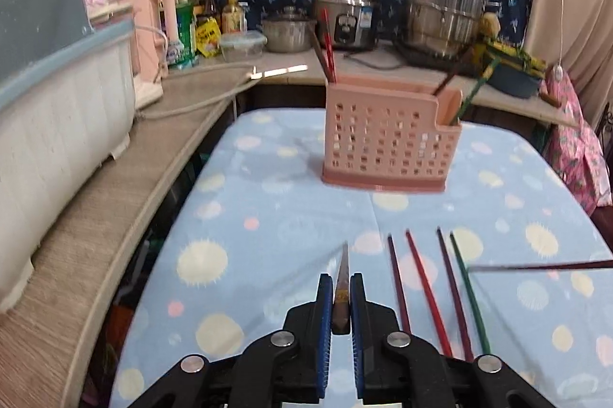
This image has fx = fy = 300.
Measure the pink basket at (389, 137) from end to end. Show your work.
True span ≈ 15.6 cm
Endpoints: (387, 190), (396, 80)
Apparent span = sqrt((396 - 387)^2 + (190 - 80)^2) = 110 px
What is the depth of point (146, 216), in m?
0.267
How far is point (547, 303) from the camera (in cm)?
27.9
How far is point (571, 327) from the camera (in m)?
0.251
